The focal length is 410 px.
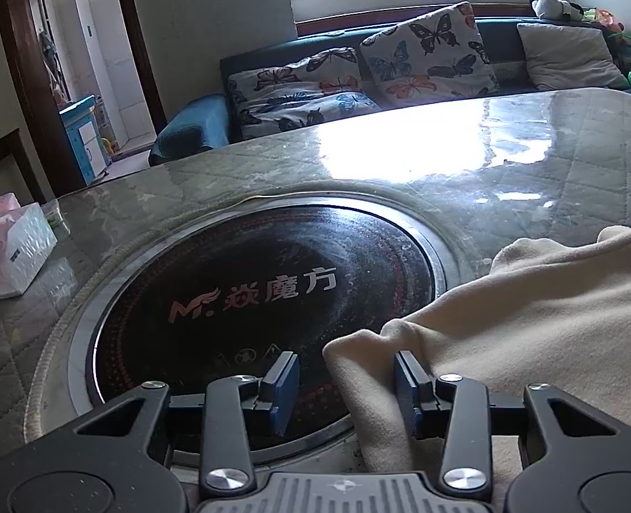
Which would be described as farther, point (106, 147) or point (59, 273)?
point (106, 147)

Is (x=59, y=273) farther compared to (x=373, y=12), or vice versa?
(x=373, y=12)

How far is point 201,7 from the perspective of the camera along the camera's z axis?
5.617 feet

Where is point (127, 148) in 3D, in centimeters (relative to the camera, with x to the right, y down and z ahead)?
(-192.5, -108.7, 373.3)

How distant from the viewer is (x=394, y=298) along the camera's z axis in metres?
0.227

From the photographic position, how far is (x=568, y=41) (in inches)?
65.06

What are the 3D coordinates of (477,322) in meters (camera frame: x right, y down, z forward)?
(0.071, 0.029, 0.168)

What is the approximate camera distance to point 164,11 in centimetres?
169.1

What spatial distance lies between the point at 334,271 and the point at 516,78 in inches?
82.79

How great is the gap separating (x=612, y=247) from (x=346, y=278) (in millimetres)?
158

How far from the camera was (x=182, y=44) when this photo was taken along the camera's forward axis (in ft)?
5.900

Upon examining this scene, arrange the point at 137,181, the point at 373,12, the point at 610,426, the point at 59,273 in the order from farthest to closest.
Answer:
1. the point at 373,12
2. the point at 137,181
3. the point at 59,273
4. the point at 610,426

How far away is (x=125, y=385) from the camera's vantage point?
0.689ft

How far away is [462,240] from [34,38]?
2.670 metres

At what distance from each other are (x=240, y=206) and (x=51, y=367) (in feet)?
0.716

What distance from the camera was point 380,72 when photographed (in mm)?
1756

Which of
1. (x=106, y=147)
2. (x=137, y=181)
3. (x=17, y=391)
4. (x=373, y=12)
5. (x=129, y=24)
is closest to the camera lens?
(x=17, y=391)

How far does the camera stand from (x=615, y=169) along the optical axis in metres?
0.294

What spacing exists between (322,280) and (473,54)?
1.903 meters

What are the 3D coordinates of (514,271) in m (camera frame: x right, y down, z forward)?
(0.092, 0.007, 0.173)

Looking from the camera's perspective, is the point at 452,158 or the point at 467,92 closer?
the point at 452,158

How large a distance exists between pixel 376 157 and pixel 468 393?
0.333 m

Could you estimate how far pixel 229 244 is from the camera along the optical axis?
31.7 cm
